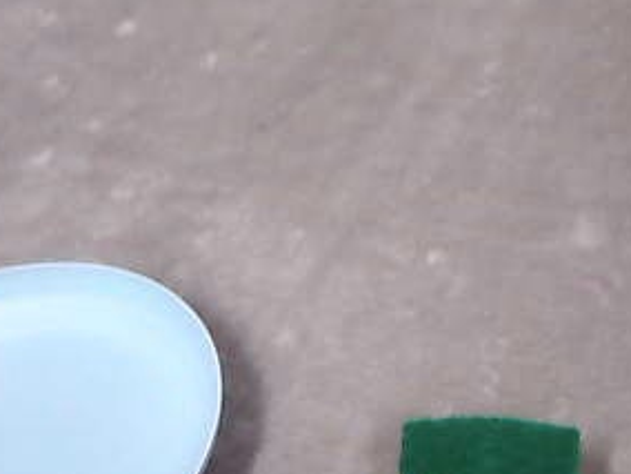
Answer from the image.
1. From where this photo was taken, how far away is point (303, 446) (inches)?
Around 16.4 in.
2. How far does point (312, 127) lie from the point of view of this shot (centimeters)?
Around 58.8 cm.
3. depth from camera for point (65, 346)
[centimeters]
Around 47.6 cm.
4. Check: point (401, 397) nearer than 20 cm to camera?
Nope.
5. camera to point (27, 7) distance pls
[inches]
Around 29.7 in.
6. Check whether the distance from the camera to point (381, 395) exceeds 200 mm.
Yep.
